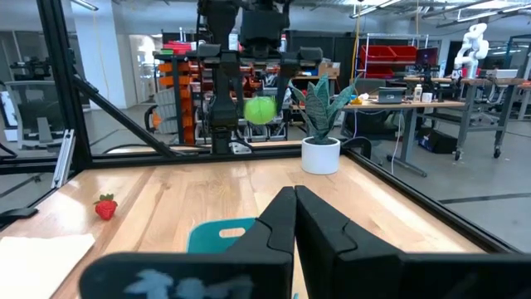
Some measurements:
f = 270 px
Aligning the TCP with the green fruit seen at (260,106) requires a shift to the left.
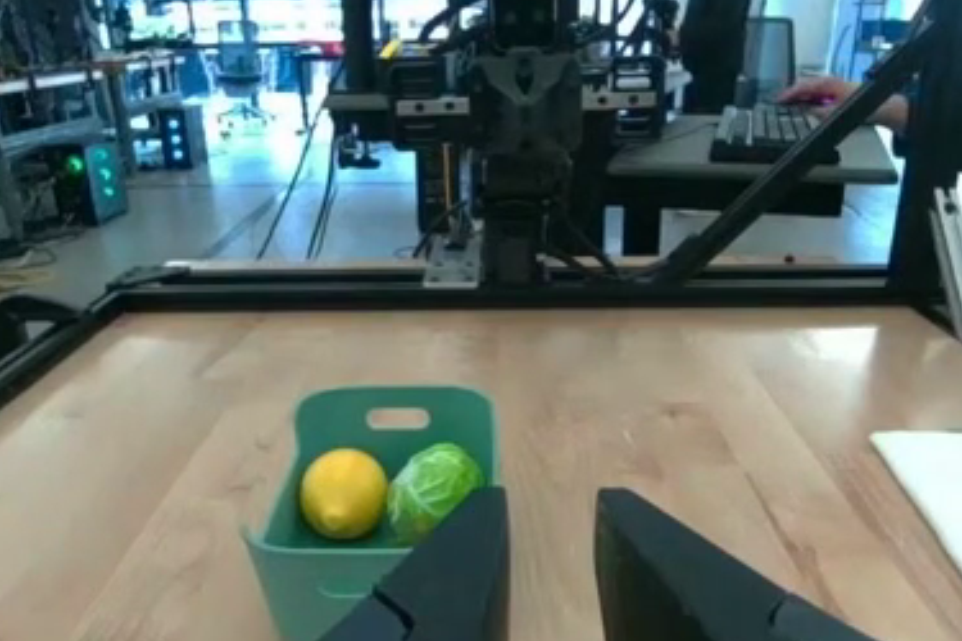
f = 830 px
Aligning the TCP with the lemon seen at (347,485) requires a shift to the left.
